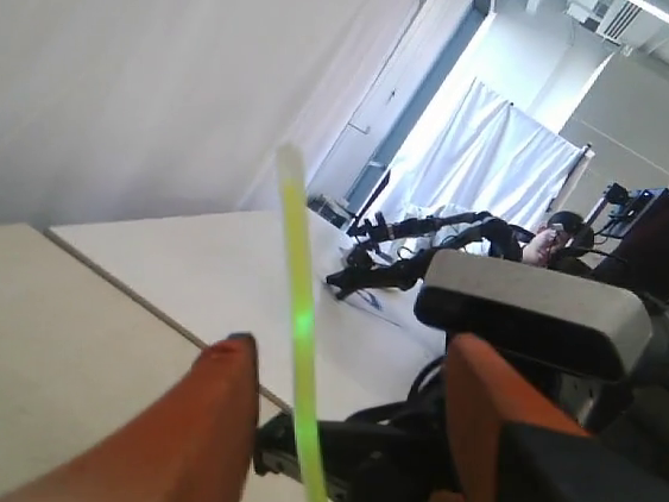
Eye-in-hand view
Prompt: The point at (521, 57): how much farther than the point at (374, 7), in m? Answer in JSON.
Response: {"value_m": 3.64}

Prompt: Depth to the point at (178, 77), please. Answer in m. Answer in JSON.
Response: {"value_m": 1.22}

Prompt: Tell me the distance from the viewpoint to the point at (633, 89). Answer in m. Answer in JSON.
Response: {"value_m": 5.18}

